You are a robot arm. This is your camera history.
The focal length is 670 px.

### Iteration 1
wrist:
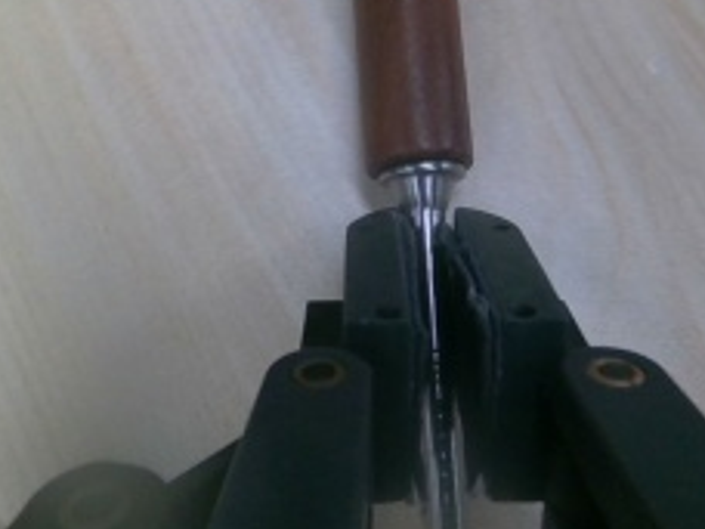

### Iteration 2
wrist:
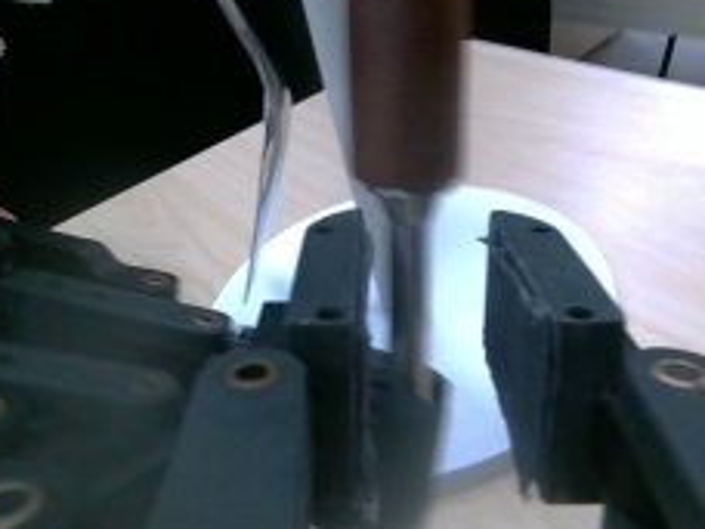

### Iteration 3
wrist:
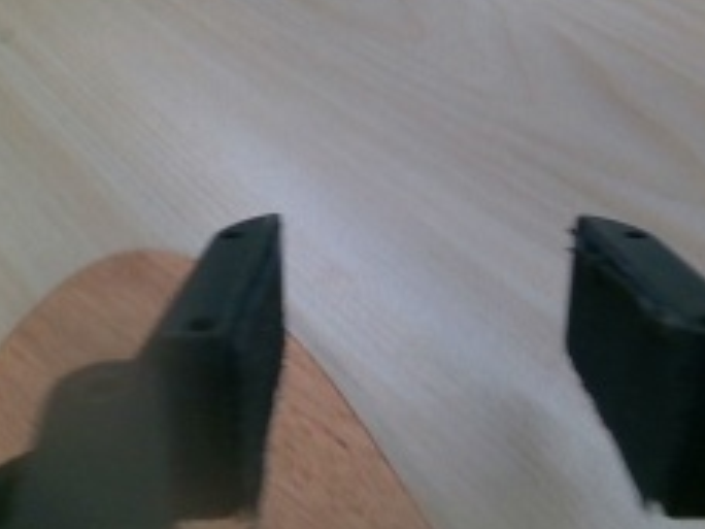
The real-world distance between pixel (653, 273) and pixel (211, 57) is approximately 159 mm.
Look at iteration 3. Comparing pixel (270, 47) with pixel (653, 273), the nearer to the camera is pixel (653, 273).
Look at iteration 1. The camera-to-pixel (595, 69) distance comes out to 119 mm.
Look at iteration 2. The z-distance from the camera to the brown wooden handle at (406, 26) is 94 mm.
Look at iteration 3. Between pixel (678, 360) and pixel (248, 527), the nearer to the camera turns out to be pixel (678, 360).
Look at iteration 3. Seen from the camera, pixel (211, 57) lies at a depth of 202 mm.
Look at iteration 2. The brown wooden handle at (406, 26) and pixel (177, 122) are 824 mm apart.
